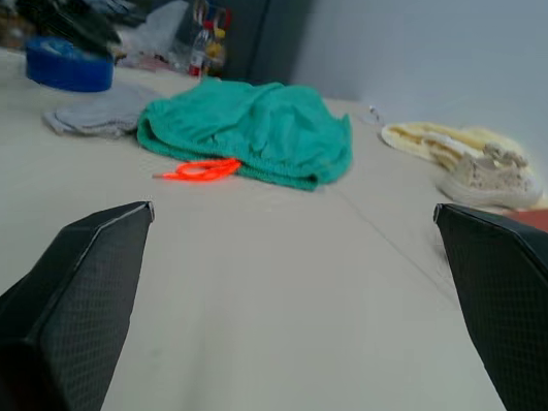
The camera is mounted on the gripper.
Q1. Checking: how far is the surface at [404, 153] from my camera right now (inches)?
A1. 28.9 in

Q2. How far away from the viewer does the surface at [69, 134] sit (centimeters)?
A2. 43.5 cm

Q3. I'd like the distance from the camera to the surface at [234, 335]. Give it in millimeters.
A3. 264 mm

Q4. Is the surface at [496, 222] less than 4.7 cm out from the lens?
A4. no

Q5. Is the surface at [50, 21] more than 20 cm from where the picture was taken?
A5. yes

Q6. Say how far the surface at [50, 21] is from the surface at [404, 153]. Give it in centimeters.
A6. 58.0 cm

